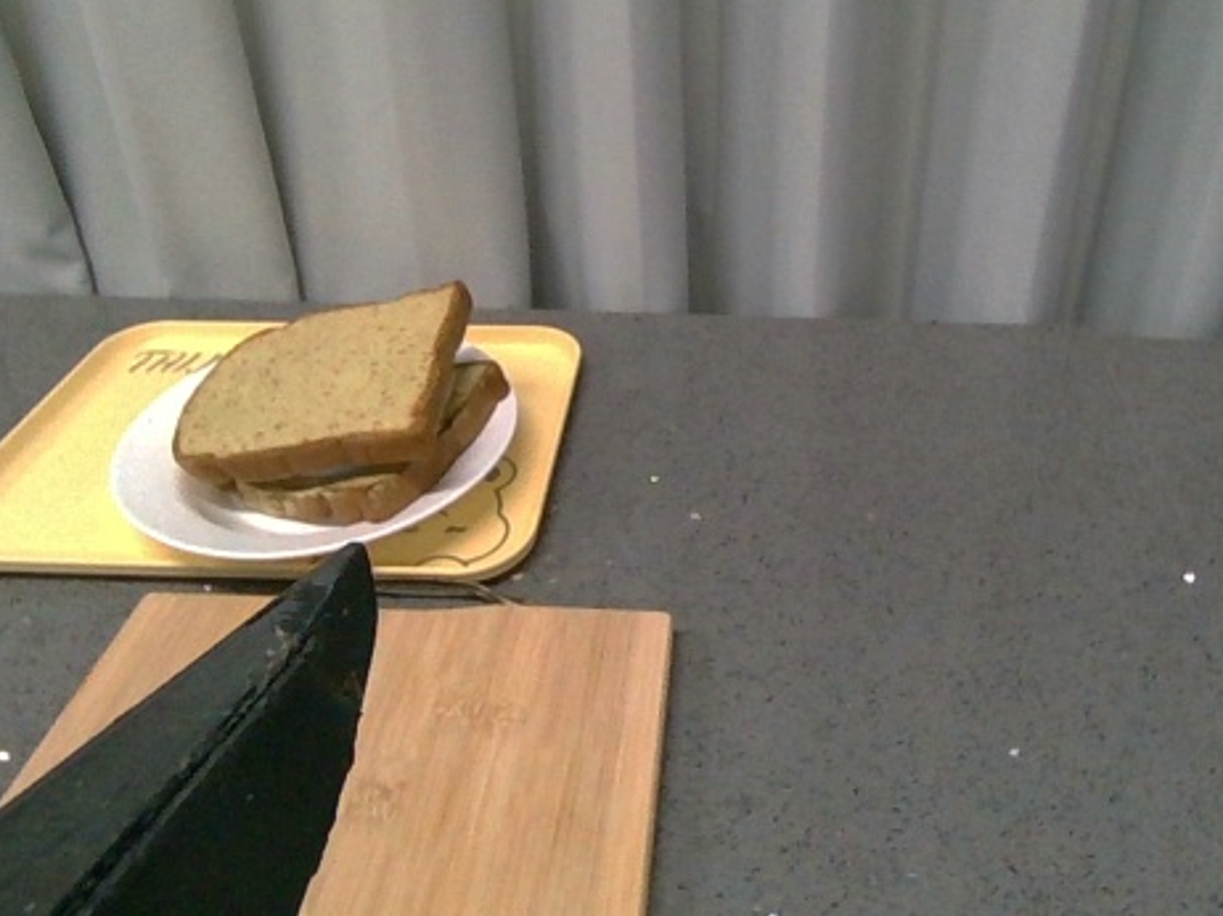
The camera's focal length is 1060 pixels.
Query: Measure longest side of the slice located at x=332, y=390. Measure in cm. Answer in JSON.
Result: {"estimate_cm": 14.3}
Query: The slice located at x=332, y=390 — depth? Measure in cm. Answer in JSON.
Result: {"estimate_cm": 51.0}
